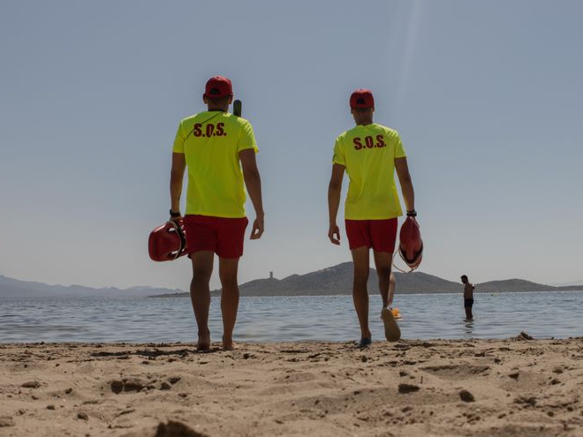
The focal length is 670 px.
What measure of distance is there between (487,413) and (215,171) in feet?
11.2

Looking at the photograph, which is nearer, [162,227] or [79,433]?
[79,433]

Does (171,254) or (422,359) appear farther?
(171,254)

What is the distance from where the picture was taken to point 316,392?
3.24 m

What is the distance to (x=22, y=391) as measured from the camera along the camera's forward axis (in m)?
3.55

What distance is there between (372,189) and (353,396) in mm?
3261

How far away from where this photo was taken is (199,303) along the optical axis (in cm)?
544

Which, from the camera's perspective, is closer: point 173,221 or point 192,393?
point 192,393

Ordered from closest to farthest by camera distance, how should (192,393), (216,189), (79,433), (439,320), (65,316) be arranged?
(79,433) < (192,393) < (216,189) < (439,320) < (65,316)

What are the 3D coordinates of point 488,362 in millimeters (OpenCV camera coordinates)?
(1179, 863, 4002)

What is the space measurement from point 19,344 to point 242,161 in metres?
3.50

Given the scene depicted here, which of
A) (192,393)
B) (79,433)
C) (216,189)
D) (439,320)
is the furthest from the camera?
(439,320)

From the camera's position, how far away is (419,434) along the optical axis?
8.26ft

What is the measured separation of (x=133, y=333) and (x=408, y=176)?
24.2 ft

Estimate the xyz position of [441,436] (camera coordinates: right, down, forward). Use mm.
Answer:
(557, 812, 2485)

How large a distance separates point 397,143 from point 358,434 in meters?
4.06

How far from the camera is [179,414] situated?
2.77m

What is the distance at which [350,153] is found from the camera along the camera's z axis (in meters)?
6.23

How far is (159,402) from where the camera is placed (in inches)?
125

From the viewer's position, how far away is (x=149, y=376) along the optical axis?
3737 millimetres

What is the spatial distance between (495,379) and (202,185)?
299 centimetres

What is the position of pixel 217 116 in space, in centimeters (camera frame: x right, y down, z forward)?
(-62, -86, 563)

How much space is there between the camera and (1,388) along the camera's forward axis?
3.64m
